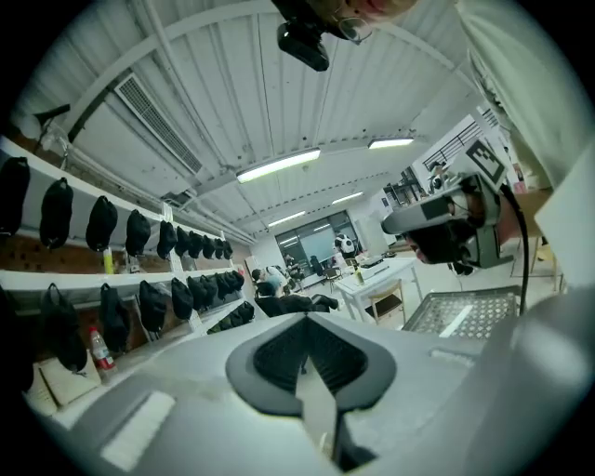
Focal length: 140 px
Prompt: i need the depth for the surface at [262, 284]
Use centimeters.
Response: 137.0cm.

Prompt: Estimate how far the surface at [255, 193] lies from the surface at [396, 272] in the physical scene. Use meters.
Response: 2.794m.

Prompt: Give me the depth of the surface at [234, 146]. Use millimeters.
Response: 1500mm.

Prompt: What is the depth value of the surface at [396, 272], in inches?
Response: 45.2in.

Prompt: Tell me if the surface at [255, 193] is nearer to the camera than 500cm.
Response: Yes.

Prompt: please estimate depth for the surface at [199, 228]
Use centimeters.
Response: 229.3cm.

